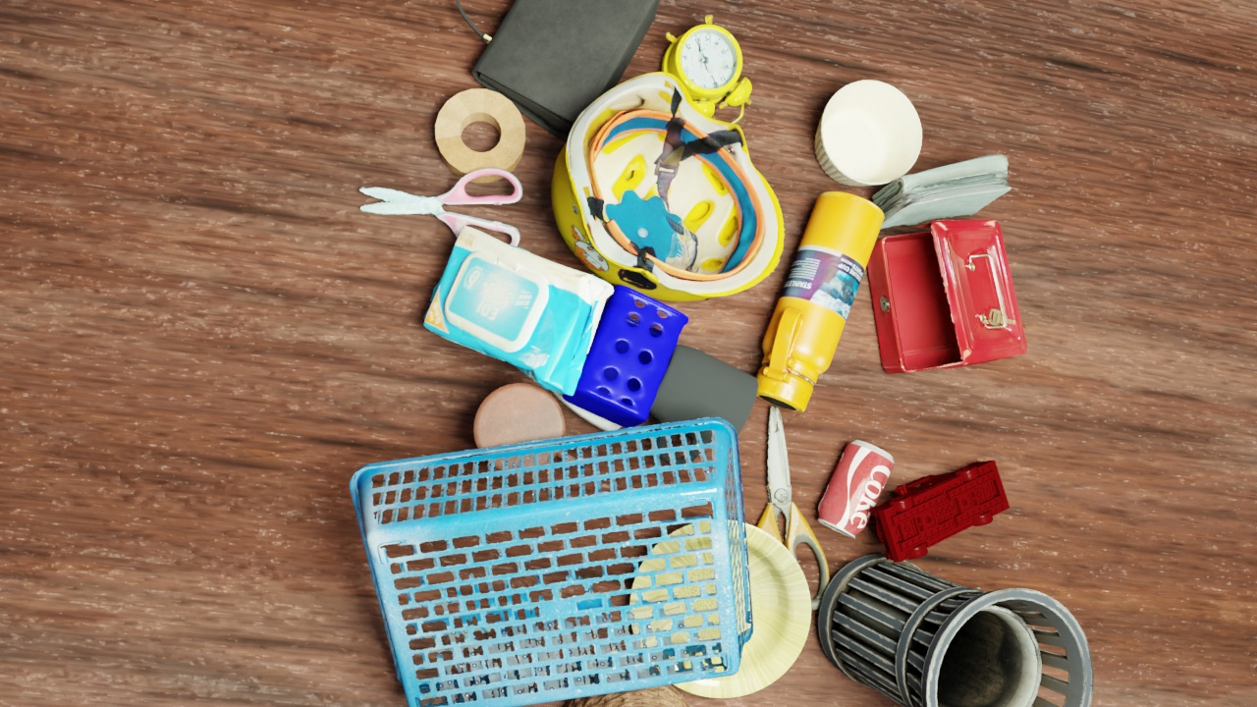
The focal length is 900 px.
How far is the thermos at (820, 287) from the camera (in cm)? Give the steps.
Edge pixels: (857, 195), (777, 405)
True size across the view ≈ 24.1 cm
Size in the image = √((857 - 777)² + (405 - 195)²) = 225 px
Distance = focal length × true size / size in the image = 900 × 24.1 / 225 = 96.4 cm
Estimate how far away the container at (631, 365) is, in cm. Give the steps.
Edge pixels: (653, 298), (592, 421)
True size across the view ≈ 13.7 cm
Size in the image = √((653 - 592)² + (421 - 298)²) = 137 px
Distance = focal length × true size / size in the image = 900 × 13.7 / 137 = 90.0 cm
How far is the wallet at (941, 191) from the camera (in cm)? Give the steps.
Edge pixels: (873, 203), (1008, 169)
True size across the view ≈ 15.3 cm
Size in the image = √((1008 - 873)² + (203 - 169)²) = 139 px
Distance = focal length × true size / size in the image = 900 × 15.3 / 139 = 99.1 cm
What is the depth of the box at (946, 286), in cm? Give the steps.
Edge pixels: (934, 220), (958, 366)
True size across the view ≈ 16.3 cm
Size in the image = √((958 - 934)² + (366 - 220)²) = 148 px
Distance = focal length × true size / size in the image = 900 × 16.3 / 148 = 99.1 cm
